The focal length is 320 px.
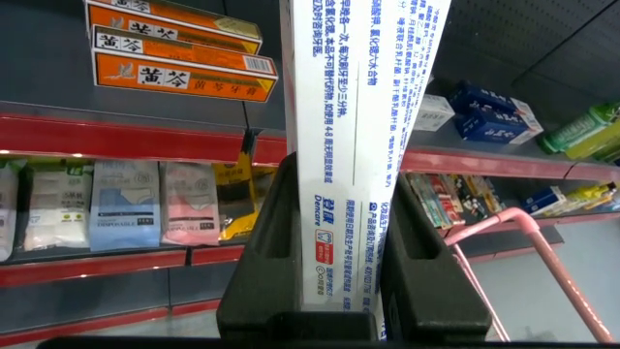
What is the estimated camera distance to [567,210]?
1499 millimetres

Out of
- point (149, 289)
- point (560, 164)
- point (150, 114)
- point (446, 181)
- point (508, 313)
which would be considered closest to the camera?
point (150, 114)

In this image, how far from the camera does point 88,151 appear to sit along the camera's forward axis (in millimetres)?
318

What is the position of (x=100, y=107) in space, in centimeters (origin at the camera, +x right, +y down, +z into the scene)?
(-20.3, -7.1, 31.2)

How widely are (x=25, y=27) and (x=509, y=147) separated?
2.693ft

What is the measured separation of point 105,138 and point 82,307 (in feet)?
2.641

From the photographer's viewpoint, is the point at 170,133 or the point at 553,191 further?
the point at 553,191

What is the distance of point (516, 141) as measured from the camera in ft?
2.350

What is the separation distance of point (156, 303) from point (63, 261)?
434 millimetres

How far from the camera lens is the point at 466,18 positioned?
725 mm

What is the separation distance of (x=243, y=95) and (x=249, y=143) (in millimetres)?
61

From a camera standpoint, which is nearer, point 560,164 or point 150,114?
point 150,114

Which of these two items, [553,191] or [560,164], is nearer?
[560,164]

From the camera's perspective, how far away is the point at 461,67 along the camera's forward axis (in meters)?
0.783

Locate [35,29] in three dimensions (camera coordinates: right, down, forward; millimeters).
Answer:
(-281, -155, 329)

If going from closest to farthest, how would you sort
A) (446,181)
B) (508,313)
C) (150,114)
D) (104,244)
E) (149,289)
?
1. (150,114)
2. (104,244)
3. (149,289)
4. (446,181)
5. (508,313)

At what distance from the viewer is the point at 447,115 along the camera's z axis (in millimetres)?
542

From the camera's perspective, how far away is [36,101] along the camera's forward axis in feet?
0.947

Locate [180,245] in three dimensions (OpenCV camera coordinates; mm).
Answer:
(-266, 142, 673)

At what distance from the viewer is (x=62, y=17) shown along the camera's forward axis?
13.87 inches

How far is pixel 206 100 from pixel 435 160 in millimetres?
394

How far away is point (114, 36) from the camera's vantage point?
0.307 metres

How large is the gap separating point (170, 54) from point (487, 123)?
0.552 metres
